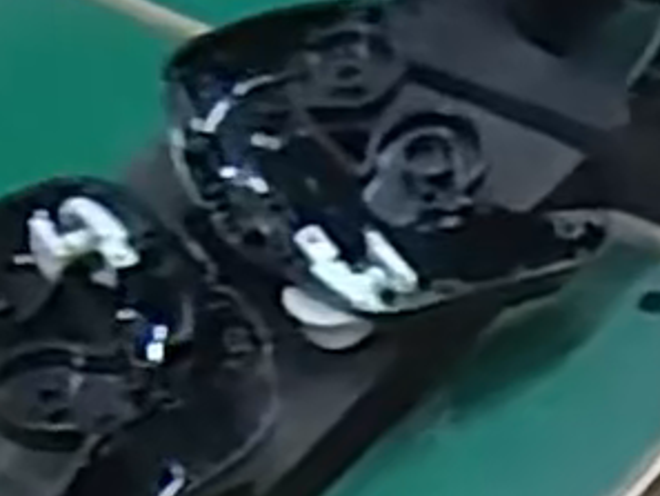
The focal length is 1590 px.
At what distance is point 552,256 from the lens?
48.2cm

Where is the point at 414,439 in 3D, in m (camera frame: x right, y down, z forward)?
(0.025, 0.058, 0.489)

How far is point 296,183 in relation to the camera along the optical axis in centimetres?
50.3

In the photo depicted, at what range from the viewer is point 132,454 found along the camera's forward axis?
0.438 metres

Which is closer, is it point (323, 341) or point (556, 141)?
point (323, 341)

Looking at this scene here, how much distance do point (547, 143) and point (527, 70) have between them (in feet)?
0.130

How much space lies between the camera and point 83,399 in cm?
42.9

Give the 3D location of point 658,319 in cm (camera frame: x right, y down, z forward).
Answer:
(10.1, 2.2, 50.9)

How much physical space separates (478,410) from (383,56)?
0.118m

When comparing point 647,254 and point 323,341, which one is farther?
point 647,254

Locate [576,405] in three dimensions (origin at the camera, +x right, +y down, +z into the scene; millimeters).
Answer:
(73, 47, 492)

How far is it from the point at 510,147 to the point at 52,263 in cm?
15.0

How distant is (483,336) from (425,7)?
0.433ft

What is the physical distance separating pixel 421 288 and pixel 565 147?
7.7 cm

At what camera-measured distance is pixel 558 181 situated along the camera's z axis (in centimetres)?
50.9

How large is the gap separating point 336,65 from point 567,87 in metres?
0.080

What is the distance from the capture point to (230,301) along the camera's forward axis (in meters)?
0.461

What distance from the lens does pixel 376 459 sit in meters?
0.483

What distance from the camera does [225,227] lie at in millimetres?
481

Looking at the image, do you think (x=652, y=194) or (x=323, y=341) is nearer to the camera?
(x=323, y=341)

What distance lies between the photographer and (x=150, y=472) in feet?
1.437
